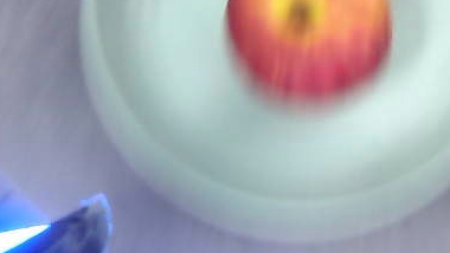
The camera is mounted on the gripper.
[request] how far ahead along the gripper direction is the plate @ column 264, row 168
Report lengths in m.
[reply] about 0.124 metres
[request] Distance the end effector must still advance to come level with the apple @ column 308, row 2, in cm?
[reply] about 8.3 centimetres
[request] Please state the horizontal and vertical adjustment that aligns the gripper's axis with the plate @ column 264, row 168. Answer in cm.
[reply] left by 1.5 centimetres; down by 5.1 centimetres
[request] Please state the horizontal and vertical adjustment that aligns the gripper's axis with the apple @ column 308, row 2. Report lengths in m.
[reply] right by 0.005 metres; up by 0.039 metres
